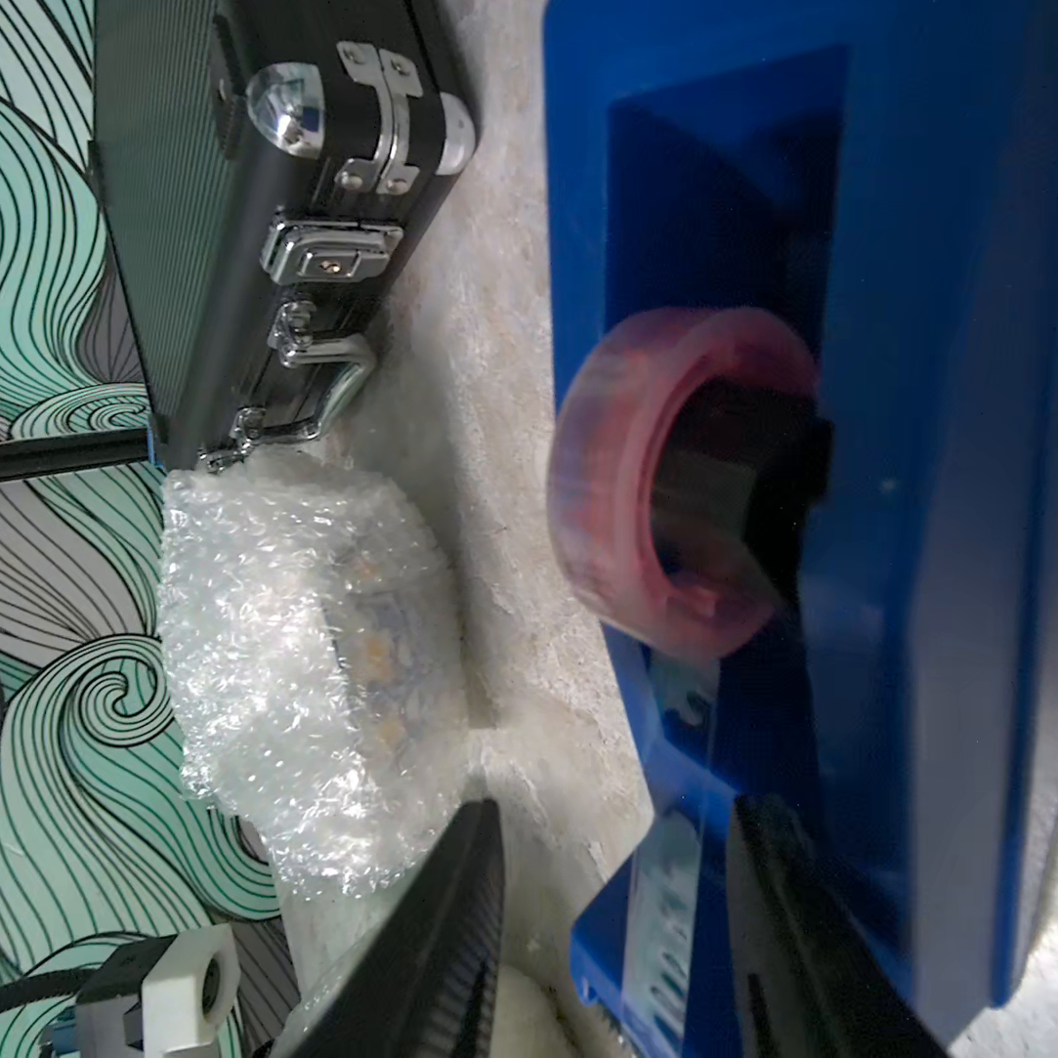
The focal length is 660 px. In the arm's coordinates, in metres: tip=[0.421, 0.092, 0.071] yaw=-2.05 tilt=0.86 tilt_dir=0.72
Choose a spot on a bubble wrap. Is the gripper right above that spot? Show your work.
Bubble wrap: at (256, 655)
Where the gripper would land: (675, 789)
Gap right in the image: about -0.169 m
Gap up in the image: about -0.033 m, after correcting for the viewing angle (in raw pixels, the point is above the landing spot)
Image right, in the arm's axes = (cos(yaw), sin(yaw)) = (cos(-2.05), sin(-2.05)) = (-0.461, -0.887)
Image up, in the arm's axes = (-sin(yaw), cos(yaw)) = (0.887, -0.461)
Move = gap right * image right + gap up * image up = -0.169 * (-0.461, -0.887) + (-0.033) * (0.887, -0.461) = (0.049, 0.165) m
Goal = tip + move = (0.421, 0.092) + (0.049, 0.165) = (0.470, 0.257) m
Length of the move = sqrt(0.049^2 + 0.165^2) = 0.172 m
Lined up (within 0.02 m)? 0.172 >= 0.02, so no
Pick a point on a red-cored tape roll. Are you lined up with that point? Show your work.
Red-cored tape roll: at (600, 486)
Where the gripper would land: (675, 789)
Gap right in the image: about 0.010 m, after correcting for the viewing angle (in raw pixels, the point is left of the landing spot)
Gap up in the image: about 0.052 m
Image right, in the arm's axes = (cos(yaw), sin(yaw)) = (cos(-2.05), sin(-2.05)) = (-0.461, -0.887)
Image up, in the arm's axes = (-sin(yaw), cos(yaw)) = (0.887, -0.461)
Move = gap right * image right + gap up * image up = 0.010 * (-0.461, -0.887) + 0.052 * (0.887, -0.461) = (0.042, -0.033) m
Goal = tip + move = (0.421, 0.092) + (0.042, -0.033) = (0.463, 0.059) m
Length of the move = sqrt(0.042^2 + (-0.033)^2) = 0.053 m
Lined up (within 0.02 m)? 0.053 >= 0.02, so no
